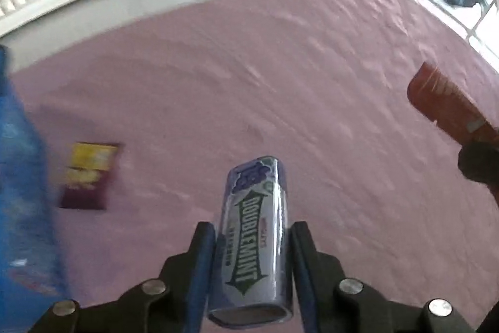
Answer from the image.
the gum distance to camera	101mm
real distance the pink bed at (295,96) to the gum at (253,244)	245mm
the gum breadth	26mm
